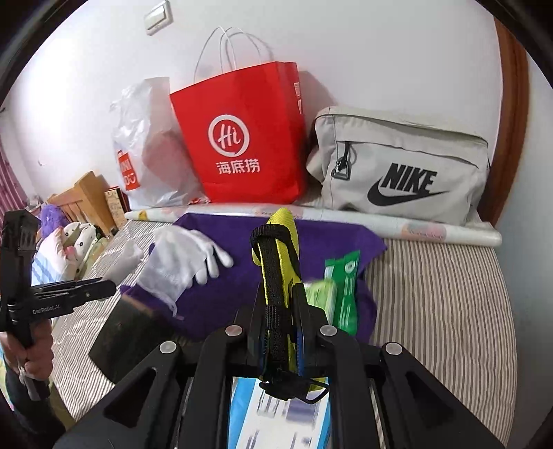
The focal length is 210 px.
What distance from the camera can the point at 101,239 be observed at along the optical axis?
889 millimetres

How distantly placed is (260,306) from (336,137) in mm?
312

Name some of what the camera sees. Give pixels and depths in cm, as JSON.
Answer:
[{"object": "yellow pouch", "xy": [281, 246], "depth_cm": 12.1}]

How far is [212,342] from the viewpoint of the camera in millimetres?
70

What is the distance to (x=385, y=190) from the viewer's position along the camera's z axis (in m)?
0.302

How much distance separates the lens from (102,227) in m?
0.795

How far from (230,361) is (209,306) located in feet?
0.763

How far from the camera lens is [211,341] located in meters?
0.070

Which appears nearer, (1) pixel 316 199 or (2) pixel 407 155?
(2) pixel 407 155

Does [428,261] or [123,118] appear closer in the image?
[428,261]

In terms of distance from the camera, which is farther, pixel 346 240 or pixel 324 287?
pixel 346 240

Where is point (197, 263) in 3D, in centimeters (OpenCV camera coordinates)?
(-13.0, 4.4, 31.3)

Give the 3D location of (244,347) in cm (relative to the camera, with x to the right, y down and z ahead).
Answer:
(-1.5, 4.5, 7.6)

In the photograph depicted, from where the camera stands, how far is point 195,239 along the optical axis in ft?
1.097

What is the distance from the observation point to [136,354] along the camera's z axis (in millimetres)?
189

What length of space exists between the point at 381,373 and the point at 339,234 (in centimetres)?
26.2

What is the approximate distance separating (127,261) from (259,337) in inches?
9.19

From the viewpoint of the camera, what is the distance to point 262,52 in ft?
1.025
